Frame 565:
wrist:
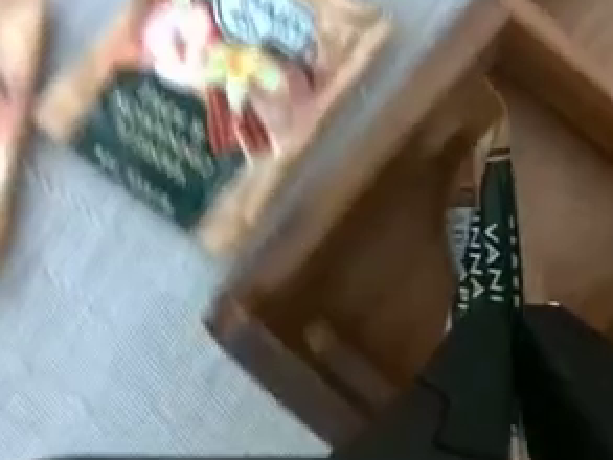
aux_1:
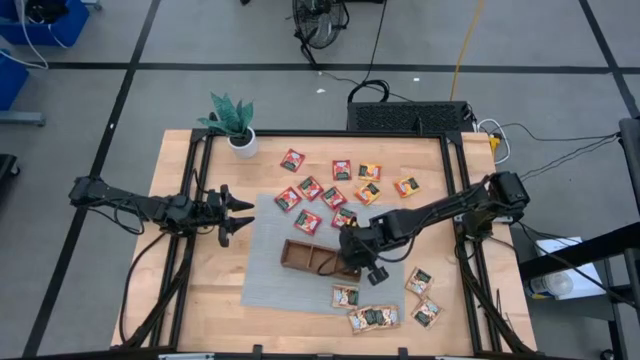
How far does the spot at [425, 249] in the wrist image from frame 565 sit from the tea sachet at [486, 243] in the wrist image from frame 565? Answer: Around 0.073 metres
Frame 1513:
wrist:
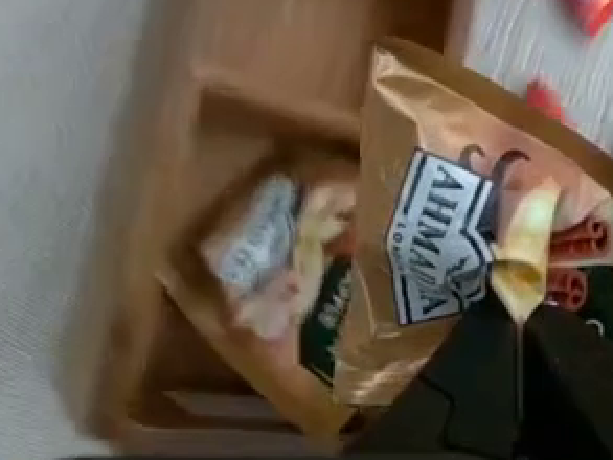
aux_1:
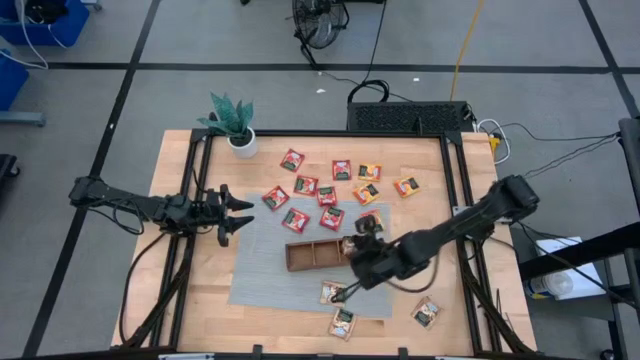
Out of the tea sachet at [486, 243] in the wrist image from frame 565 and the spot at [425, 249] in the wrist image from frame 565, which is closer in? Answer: The tea sachet at [486, 243] in the wrist image from frame 565
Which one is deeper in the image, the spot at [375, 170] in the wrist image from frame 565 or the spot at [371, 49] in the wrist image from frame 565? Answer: The spot at [371, 49] in the wrist image from frame 565
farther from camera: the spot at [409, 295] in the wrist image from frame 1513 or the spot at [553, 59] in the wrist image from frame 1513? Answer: The spot at [553, 59] in the wrist image from frame 1513
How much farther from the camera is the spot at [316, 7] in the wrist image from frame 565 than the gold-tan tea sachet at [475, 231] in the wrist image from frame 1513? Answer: 0.080 metres
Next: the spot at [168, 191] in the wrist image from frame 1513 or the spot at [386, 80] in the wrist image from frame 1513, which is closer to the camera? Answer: The spot at [386, 80] in the wrist image from frame 1513
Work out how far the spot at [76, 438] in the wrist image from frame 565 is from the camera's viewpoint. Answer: Around 0.200 metres
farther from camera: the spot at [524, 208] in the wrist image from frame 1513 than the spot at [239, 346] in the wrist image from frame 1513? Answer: No
